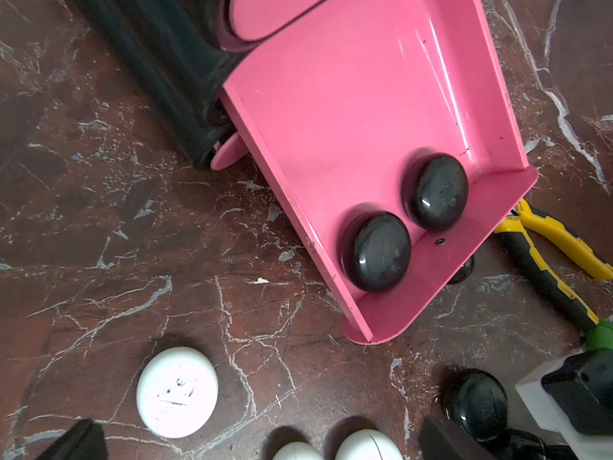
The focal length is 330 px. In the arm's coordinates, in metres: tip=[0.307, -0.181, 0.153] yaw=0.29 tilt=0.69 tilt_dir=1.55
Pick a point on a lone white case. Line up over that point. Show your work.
Lone white case: pixel (177, 391)
Spot straight below the gripper: (213, 362)
Error right in the picture ≈ -0.023 m
Error up in the picture ≈ -0.013 m
Picture right, in the arm's axes = (cos(yaw), sin(yaw)) = (cos(0.29), sin(0.29)) = (0.958, 0.286)
Picture up, in the arm's axes = (-sin(yaw), cos(yaw)) = (-0.286, 0.958)
Move = error right × picture right + error up × picture up = -0.023 × (0.958, 0.286) + (-0.013) × (-0.286, 0.958) = (-0.018, -0.019) m
New position = tip + move = (0.307, -0.181) + (-0.018, -0.019) = (0.289, -0.200) m
Length of the move = √((-0.018)² + (-0.019)²) = 0.026 m
Lined up before moving (within 0.02 m)? 0.026 ≥ 0.02, so no
